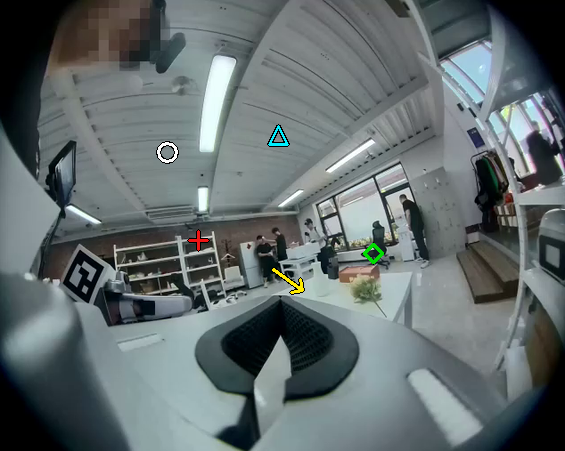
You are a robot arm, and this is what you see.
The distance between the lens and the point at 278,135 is 2.01 meters.
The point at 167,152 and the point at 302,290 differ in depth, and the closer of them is the point at 302,290.
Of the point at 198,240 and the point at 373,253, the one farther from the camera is the point at 198,240.
